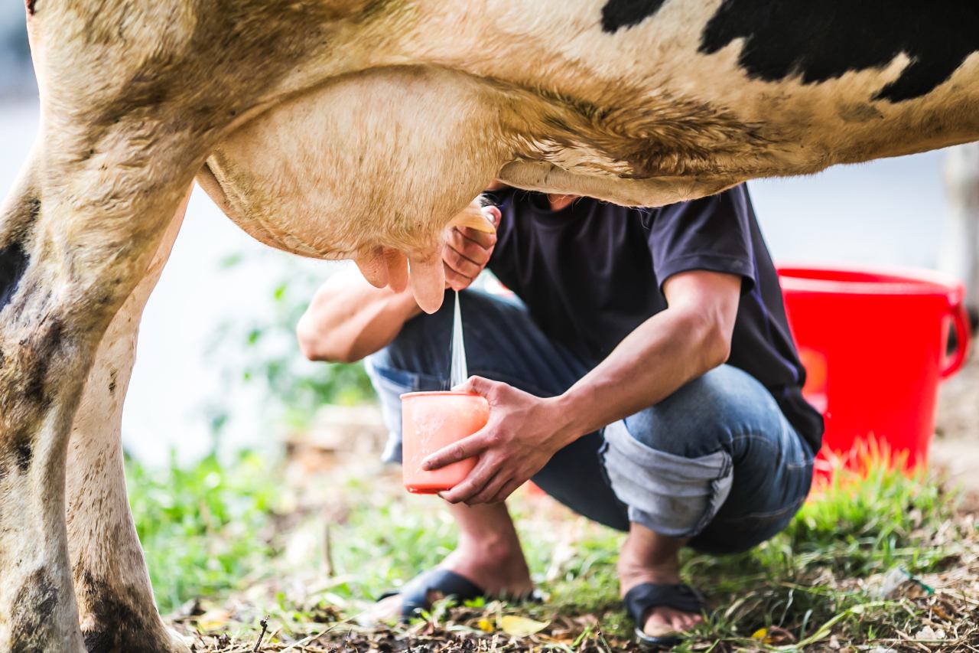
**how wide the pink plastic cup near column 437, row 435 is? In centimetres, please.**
Approx. 9.1 cm

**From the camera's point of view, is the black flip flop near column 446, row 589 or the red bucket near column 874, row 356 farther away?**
The red bucket

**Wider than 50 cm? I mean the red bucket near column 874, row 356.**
No

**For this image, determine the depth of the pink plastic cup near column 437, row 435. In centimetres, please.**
Approx. 174.6 cm

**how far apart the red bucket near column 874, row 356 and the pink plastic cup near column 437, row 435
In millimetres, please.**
Approx. 1062 mm

